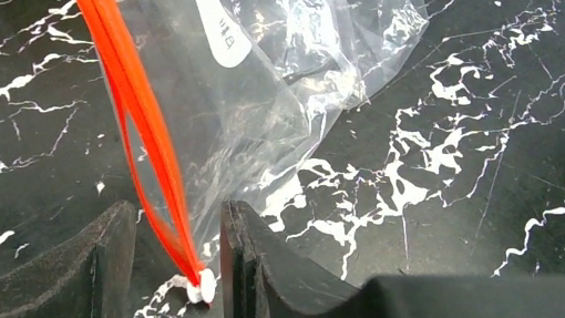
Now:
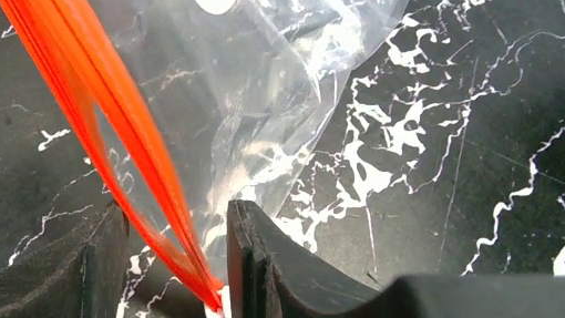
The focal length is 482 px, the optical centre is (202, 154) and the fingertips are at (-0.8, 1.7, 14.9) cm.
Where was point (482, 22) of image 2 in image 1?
[527, 60]
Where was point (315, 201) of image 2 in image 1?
[357, 208]
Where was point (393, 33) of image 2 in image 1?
[438, 71]
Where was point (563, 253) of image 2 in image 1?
out of view
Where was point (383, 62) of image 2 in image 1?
[426, 95]
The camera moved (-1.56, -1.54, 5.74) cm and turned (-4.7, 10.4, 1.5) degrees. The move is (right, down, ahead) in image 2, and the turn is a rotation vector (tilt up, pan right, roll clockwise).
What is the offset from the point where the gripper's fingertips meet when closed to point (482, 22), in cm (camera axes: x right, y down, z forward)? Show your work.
Same point in image 1: (527, 60)
Lens distortion: small
With the camera's turn undone = (527, 60) rotated by (4.7, -10.4, -1.5) degrees = (414, 22)
Disparity in x = 414 − 482 = -68 px
Pixels from centre = 414 − 202 = 212 px
Depth = (focal length × move right − pixels from centre × move ahead) ÷ disparity = (482 × (-1.56) − 212 × 5.74) ÷ (-68) = (-751.92 − 1216.88) ÷ (-68) = -1968.8 ÷ (-68) = 29.0 cm
Right of the camera ≈ 17.1 cm
Down from the camera ≈ -8.0 cm
From the fingertips = (right, down, depth) − fingertips = (17.1, -8.0, 29.0) − (-0.8, 1.7, 14.9) = (17.9, -9.7, 14.1) cm
Would the fingertips close on that exact spot? no
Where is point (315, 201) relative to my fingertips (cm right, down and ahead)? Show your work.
Same point in image 1: (357, 208)
Lens distortion: small
With the camera's turn undone = (357, 208) rotated by (4.7, -10.4, -1.5) degrees = (265, 164)
Disparity in x = 265 − 315 = -50 px
Pixels from centre = 265 − 202 = 63 px
Depth = (focal length × move right − pixels from centre × move ahead) ÷ disparity = (482 × (-1.56) − 63 × 5.74) ÷ (-50) = (-751.92 − 361.62) ÷ (-50) = -1113.54 ÷ (-50) = 22.3 cm
Right of the camera = (x − centre x) × depth ÷ focal length = (315 − 202) × 22.3 ÷ 482 = 5.2 cm
Down from the camera = (y − centre y) × depth ÷ focal length = (201 − 154) × 22.3 ÷ 482 = 2.2 cm
From the fingertips = (right, down, depth) − fingertips = (5.2, 2.2, 22.3) − (-0.8, 1.7, 14.9) = (6.0, 0.5, 7.4) cm
Would the fingertips close on that exact spot? no
